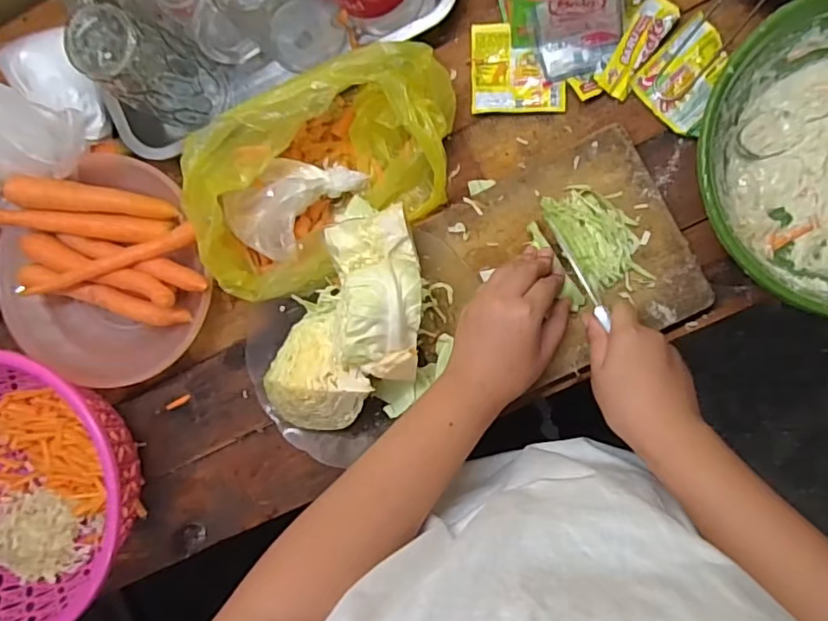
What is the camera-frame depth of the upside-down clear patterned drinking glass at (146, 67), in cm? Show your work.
Opposite edges: (71, 11), (219, 113)
Real span across the view: about 15.6 cm
Span in pixels = sqrt((219 - 71)^2 + (113 - 11)^2) = 180 px
Focal length: about 580 px
Depth = focal length * real span / span in pixels = 580 * 15.6 / 180 = 50.3 cm
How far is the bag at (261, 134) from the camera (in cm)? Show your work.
Opposite edges: (190, 222), (455, 93)
Real span across the view: about 25.5 cm
Span in pixels = sqrt((455 - 190)^2 + (222 - 93)^2) = 295 px
Depth = focal length * real span / span in pixels = 580 * 25.5 / 295 = 50.1 cm
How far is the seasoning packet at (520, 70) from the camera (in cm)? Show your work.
Opposite edges: (470, 84), (565, 84)
Real span across the view: about 8.6 cm
Span in pixels = 565 - 470 = 95 px
Depth = focal length * real span / span in pixels = 580 * 8.6 / 95 = 52.5 cm
